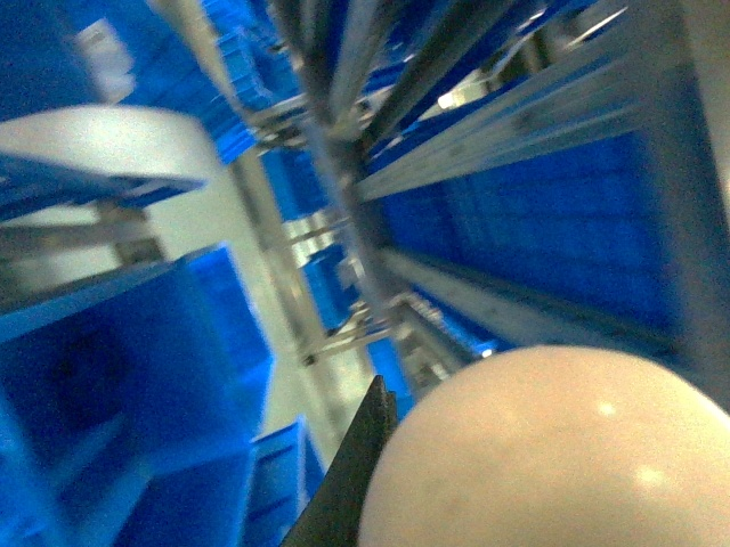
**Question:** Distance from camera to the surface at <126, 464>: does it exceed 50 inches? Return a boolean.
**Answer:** False

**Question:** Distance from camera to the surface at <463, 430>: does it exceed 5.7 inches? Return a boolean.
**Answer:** False

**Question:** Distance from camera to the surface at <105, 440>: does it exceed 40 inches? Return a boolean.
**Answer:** False

